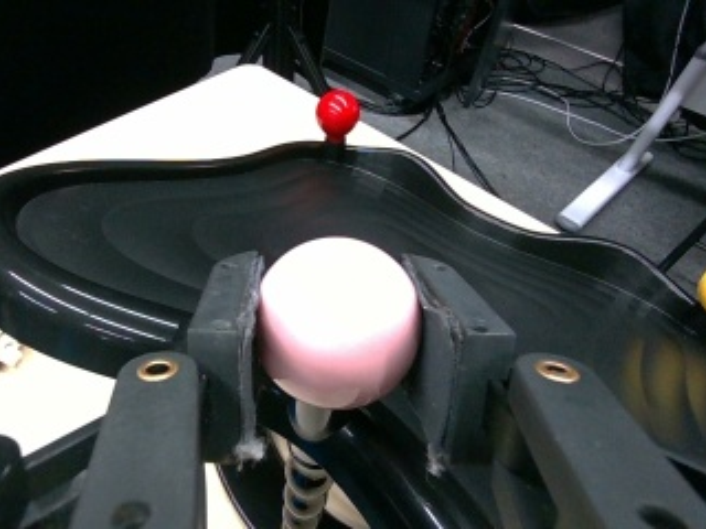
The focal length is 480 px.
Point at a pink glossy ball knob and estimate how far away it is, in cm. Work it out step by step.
Location: (338, 303)
Edge pixels: (339, 239), (339, 408)
Size in the image = 408 - 239 = 169 px
True size ≈ 3.2 cm
Depth = focal length · true size / size in the image = 480 · 3.2 / 169 = 9.1 cm
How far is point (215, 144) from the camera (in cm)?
53.5
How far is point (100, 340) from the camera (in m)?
0.099
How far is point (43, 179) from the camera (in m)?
0.193
